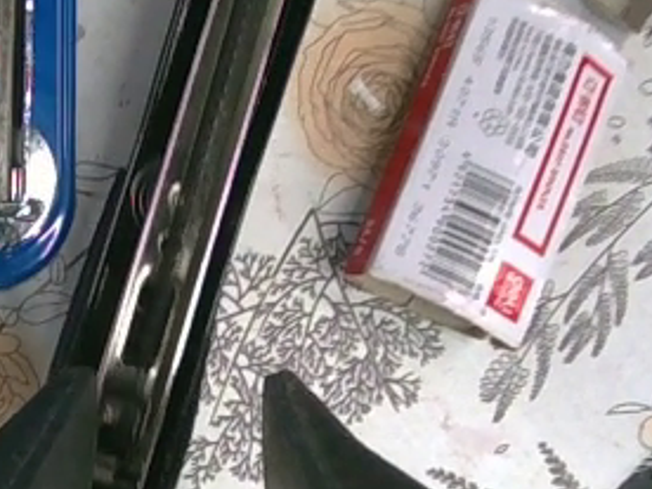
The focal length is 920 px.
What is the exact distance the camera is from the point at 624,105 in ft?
0.74

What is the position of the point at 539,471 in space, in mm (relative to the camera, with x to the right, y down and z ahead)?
(48, 52, 217)

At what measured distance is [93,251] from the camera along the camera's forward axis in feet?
0.55

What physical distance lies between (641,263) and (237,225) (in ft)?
0.35

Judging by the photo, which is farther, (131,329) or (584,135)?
(584,135)

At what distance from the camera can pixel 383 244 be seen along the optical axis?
0.18 metres

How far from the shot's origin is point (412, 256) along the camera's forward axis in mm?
185

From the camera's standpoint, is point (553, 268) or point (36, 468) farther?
point (553, 268)

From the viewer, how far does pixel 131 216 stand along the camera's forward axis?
0.535 feet

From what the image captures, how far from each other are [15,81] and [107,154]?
1.40 inches

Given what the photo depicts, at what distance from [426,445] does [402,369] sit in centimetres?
1.8

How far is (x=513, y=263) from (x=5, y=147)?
10.3 centimetres

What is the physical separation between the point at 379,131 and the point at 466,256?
0.116ft

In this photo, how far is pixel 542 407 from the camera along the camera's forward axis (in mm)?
218

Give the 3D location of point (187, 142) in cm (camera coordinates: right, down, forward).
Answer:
(-2.5, -1.8, 16.3)

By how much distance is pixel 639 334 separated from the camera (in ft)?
0.74

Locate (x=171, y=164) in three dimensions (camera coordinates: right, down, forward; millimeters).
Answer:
(-28, -14, 162)

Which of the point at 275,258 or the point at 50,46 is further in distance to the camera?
the point at 275,258

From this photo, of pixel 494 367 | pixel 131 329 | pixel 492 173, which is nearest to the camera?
pixel 131 329

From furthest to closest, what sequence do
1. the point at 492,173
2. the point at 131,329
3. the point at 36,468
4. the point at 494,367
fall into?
the point at 494,367
the point at 492,173
the point at 131,329
the point at 36,468

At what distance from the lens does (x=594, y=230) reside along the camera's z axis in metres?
0.22

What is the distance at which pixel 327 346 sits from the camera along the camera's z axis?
198 mm

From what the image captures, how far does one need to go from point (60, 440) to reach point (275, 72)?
83 millimetres
